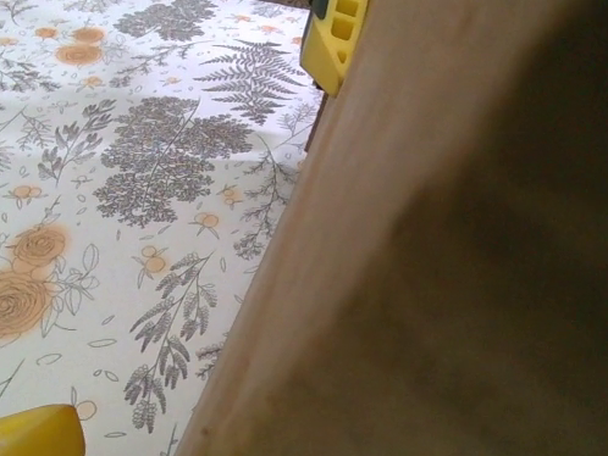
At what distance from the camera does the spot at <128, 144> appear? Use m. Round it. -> 0.35m
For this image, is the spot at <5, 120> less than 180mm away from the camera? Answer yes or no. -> no
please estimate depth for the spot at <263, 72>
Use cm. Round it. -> 45cm
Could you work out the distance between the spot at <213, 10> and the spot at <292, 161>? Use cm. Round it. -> 29cm
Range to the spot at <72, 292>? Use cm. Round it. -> 25cm
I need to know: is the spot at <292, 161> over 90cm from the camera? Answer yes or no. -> no
